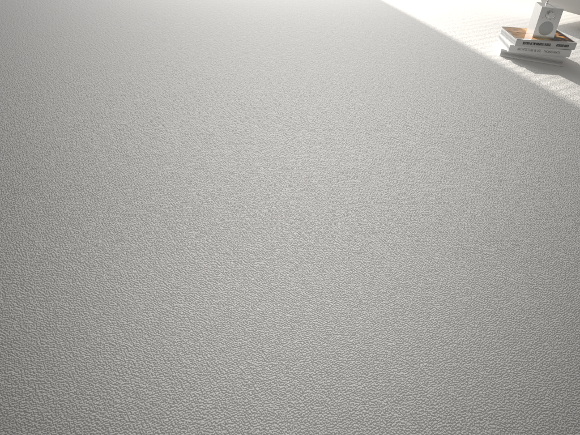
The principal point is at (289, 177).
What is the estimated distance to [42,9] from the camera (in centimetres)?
239

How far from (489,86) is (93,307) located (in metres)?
1.63

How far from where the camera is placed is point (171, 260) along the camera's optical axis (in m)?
1.00

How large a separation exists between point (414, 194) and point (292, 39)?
123 cm

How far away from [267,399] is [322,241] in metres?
0.40

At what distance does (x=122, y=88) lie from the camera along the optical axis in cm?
169

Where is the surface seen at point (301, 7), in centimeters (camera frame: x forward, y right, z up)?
(274, 6, 93)

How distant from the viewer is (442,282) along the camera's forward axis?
3.28 ft

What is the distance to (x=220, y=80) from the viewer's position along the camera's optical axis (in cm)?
180

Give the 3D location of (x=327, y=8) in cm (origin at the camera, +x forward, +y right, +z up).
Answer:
(275, 21, 93)

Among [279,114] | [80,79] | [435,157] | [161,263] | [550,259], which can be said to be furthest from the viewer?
[80,79]

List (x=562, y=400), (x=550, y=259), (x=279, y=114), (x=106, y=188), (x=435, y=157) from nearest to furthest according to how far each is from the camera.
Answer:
(x=562, y=400) → (x=550, y=259) → (x=106, y=188) → (x=435, y=157) → (x=279, y=114)

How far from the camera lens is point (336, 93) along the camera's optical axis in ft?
5.80

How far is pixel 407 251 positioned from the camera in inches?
42.3

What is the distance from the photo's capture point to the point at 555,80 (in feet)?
6.66

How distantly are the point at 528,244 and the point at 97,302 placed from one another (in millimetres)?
911

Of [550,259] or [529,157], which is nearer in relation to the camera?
[550,259]

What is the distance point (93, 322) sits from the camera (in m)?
0.86

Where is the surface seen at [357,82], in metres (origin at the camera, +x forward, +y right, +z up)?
(1.87, 0.25, 0.36)

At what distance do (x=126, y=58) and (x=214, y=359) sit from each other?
1438mm

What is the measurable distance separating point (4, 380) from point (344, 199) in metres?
0.77

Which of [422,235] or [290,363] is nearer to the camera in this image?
[290,363]
